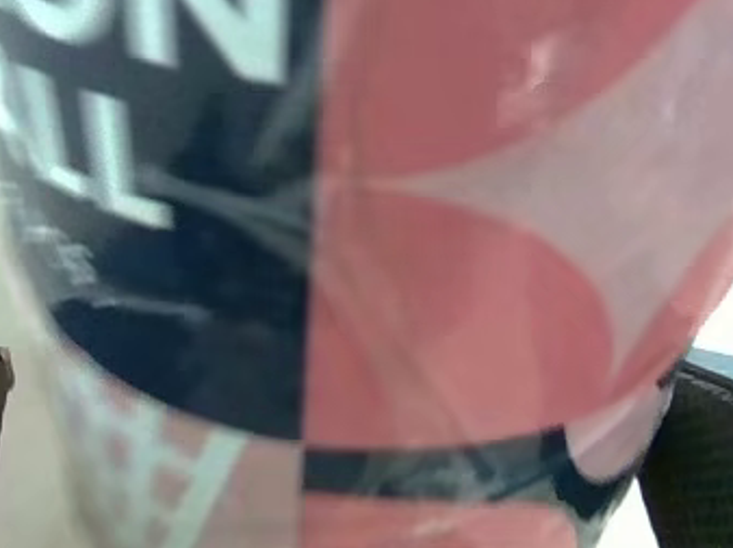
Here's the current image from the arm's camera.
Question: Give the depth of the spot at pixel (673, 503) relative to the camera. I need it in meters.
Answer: about 0.086 m

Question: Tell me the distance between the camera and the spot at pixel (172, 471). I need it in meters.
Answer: about 0.063 m

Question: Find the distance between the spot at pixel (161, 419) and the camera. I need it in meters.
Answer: about 0.060 m

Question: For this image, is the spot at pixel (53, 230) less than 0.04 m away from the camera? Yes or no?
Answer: no

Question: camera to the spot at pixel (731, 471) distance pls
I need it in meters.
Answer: about 0.078 m

